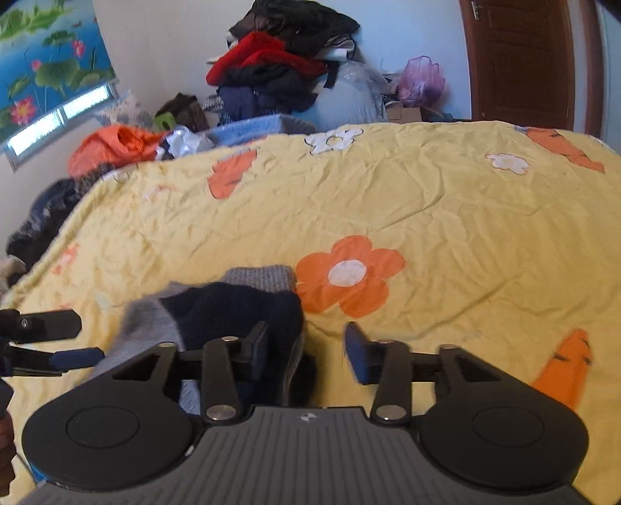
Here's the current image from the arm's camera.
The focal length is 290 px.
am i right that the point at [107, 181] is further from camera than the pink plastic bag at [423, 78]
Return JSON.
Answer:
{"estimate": false}
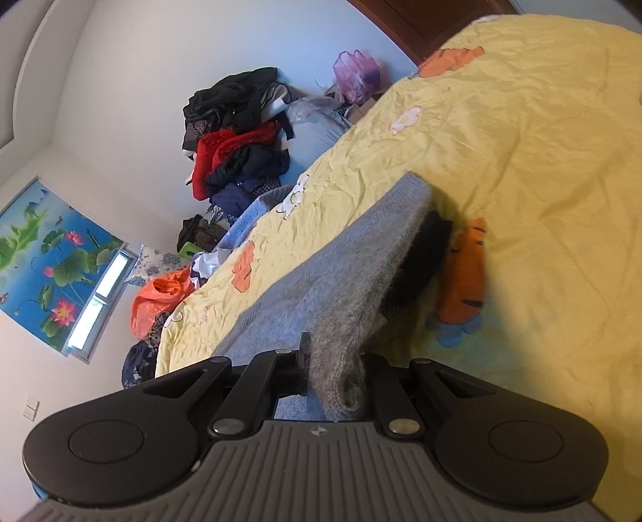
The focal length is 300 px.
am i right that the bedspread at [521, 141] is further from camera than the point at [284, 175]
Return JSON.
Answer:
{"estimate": false}
